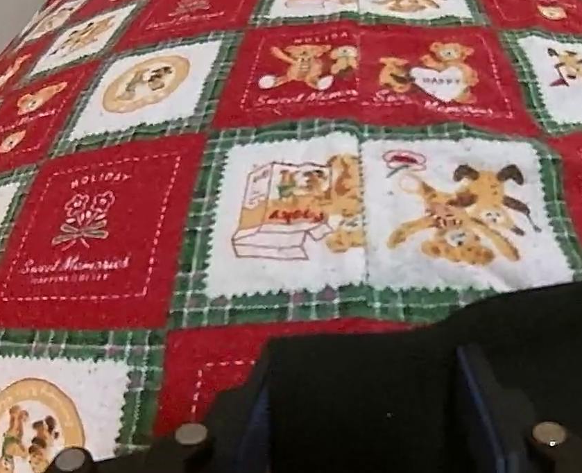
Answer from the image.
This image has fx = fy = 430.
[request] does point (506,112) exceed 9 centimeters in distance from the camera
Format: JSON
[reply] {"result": true}
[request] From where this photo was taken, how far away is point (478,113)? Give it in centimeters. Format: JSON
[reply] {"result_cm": 17.3}
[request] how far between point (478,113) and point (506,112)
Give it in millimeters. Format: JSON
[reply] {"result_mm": 14}
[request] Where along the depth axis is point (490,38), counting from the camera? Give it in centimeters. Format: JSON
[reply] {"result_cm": 20.7}
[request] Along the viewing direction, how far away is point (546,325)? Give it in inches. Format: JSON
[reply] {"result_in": 4.2}
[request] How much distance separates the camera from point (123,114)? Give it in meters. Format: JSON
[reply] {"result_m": 0.211}
